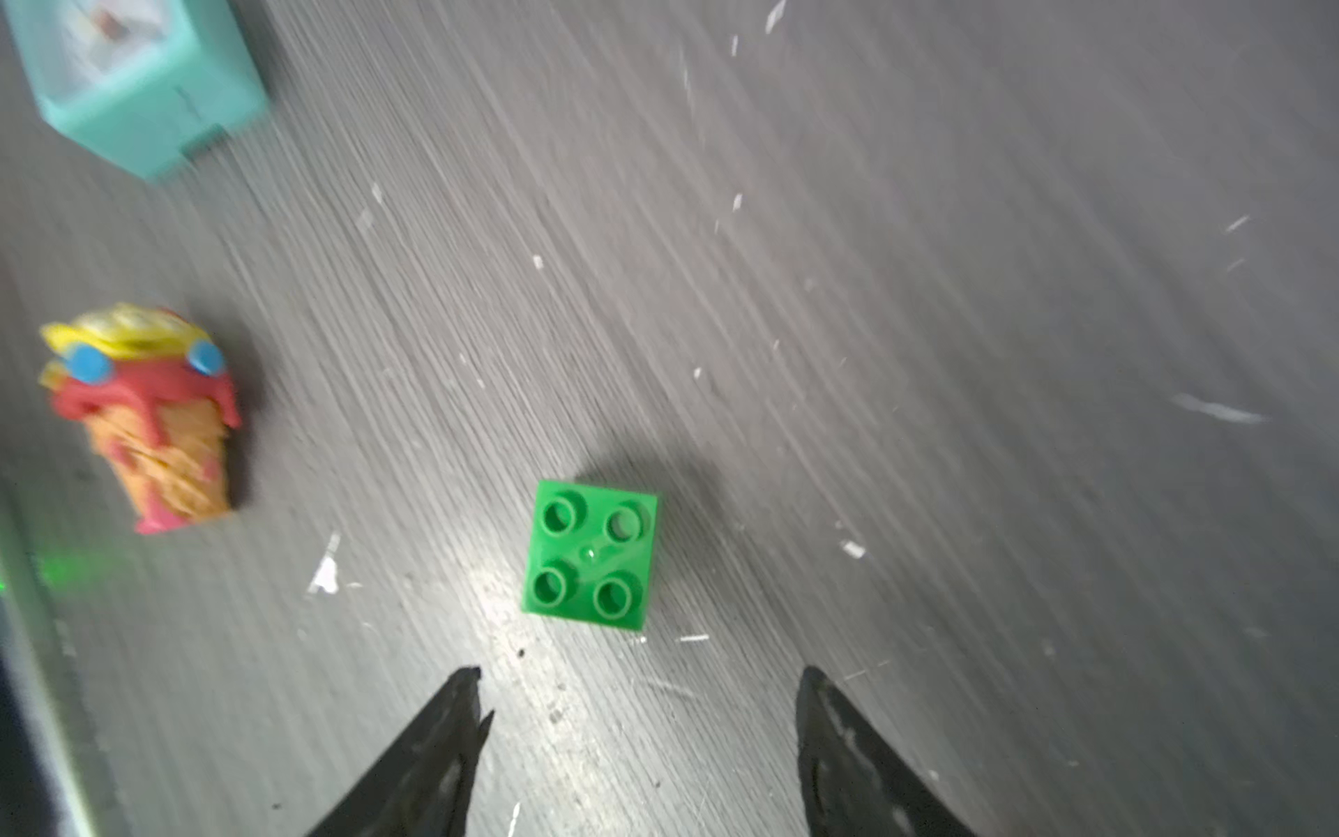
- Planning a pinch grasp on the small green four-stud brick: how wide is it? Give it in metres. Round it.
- 0.03 metres
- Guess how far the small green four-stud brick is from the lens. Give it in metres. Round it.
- 0.12 metres
